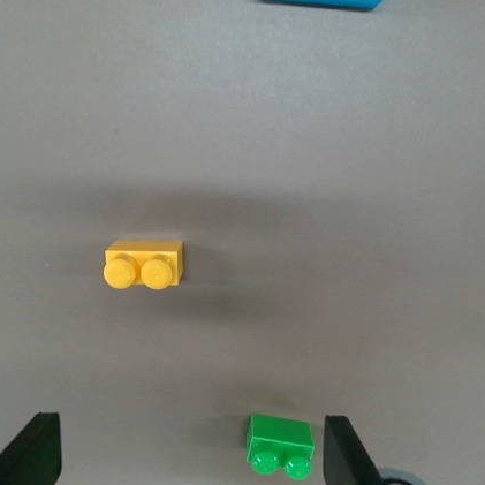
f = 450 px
From the yellow block located at column 135, row 262, the jaws are off to the right as seen in the photo.
Moving the yellow block located at column 135, row 262 over to the green two-stud brick located at column 279, row 441 requires a horizontal shift in the frame to the right.
Considering only the image's vertical axis, the way the green two-stud brick located at column 279, row 441 lies from the yellow block located at column 135, row 262 is down.
